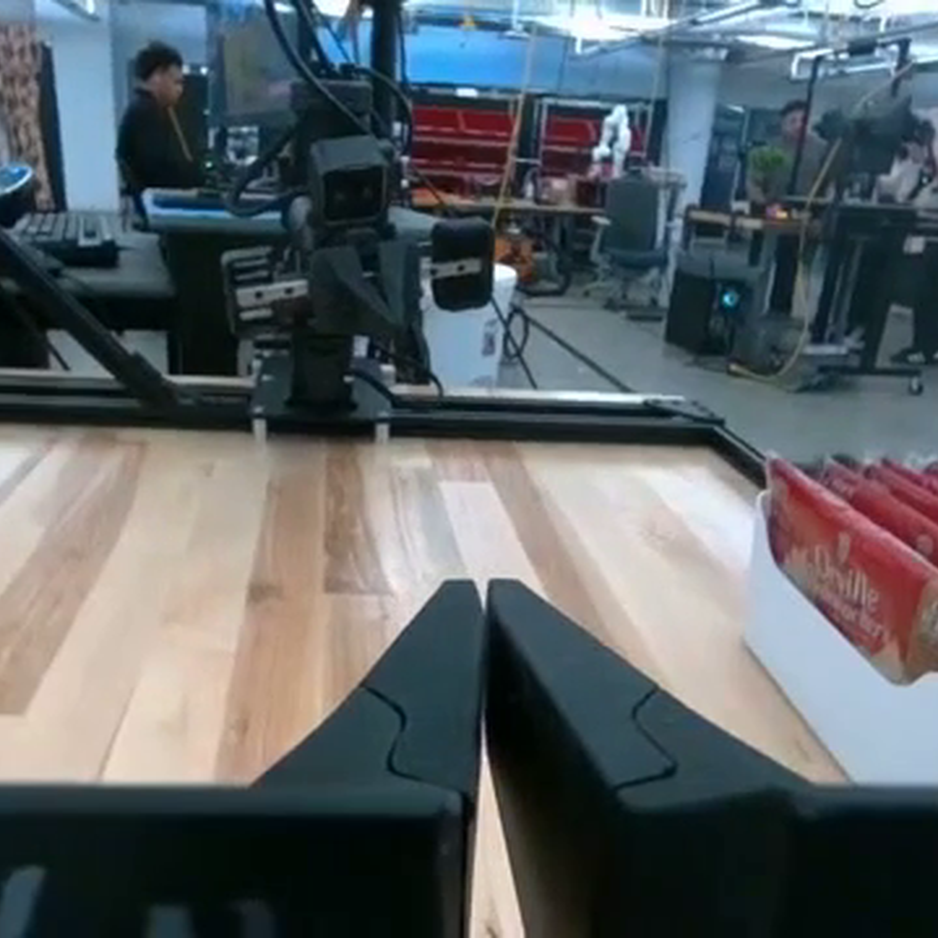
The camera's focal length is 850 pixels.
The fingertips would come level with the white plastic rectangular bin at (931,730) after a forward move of 17.1 centimeters.
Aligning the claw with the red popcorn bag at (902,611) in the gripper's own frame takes 18.8 centimeters to the right and 11.4 centimeters down.
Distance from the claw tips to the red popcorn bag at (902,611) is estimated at 29.6 centimeters.
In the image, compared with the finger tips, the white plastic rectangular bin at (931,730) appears lower.
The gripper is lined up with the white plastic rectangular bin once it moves 19.2 centimeters to the right and 15.0 centimeters down.
